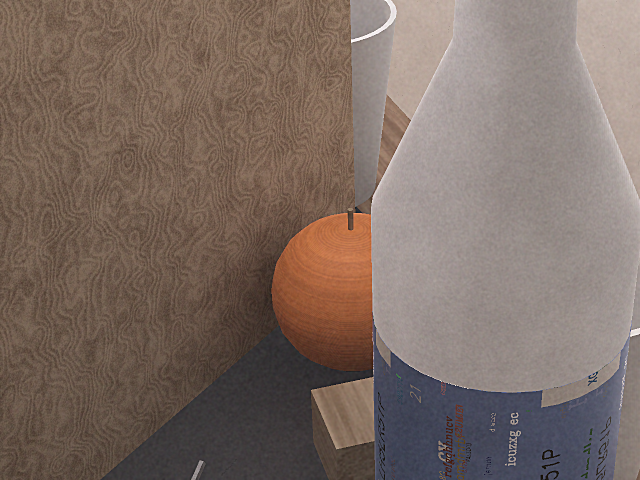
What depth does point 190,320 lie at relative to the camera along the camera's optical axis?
1.872ft

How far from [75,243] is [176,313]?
8.1 cm

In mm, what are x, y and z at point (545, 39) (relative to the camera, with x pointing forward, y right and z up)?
(325, 56, 50)

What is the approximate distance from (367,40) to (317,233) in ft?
0.42

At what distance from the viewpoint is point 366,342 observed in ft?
1.86

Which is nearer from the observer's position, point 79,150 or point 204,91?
point 79,150

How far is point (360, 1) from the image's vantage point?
2.341 feet

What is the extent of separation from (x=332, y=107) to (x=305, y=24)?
0.05m

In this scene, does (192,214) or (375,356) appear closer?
(375,356)

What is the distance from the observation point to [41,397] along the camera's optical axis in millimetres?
502

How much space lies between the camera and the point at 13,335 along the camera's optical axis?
0.48 metres

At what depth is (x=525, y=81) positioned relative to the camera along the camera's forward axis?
32.8 cm

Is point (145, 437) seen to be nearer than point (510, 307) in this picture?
No

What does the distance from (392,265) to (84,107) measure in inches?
6.57

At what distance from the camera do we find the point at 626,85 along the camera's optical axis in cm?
104.2

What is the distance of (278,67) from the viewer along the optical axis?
57.0cm

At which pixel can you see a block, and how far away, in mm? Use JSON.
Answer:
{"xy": [345, 429], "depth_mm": 527}

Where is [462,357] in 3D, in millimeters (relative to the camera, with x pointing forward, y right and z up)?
(354, 39, -32)
